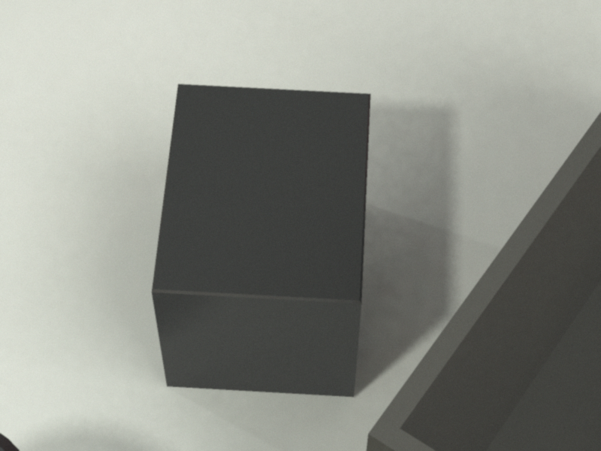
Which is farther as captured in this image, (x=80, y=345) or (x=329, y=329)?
(x=80, y=345)

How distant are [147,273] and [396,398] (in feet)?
0.765

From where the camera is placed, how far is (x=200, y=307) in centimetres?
52.7

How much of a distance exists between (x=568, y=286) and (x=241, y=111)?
5.31 inches

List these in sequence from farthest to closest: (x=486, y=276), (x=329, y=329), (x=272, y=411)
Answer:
1. (x=272, y=411)
2. (x=329, y=329)
3. (x=486, y=276)

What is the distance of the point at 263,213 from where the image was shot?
0.536 meters

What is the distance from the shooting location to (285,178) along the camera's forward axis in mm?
543

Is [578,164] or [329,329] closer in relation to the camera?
[578,164]

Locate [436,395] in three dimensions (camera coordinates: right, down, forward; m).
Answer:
(0.037, 0.047, 0.415)

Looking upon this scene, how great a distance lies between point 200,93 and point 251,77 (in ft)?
0.336

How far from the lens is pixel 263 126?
21.86 inches

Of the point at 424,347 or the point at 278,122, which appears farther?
the point at 424,347

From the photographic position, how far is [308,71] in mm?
665

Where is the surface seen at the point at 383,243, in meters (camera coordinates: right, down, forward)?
(0.034, 0.007, 0.619)

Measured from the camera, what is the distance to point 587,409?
57.7 centimetres

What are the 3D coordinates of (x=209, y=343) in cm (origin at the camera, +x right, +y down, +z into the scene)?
(-3.3, 4.3, 55.0)

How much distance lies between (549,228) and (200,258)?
14.1 cm

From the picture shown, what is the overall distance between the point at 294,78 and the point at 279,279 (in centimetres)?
16.4

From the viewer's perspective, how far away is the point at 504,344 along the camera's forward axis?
1.552 feet

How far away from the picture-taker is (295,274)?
1.715ft

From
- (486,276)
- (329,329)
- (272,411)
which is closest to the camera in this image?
(486,276)

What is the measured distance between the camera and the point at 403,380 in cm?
58.6

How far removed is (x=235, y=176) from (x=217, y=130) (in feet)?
0.070
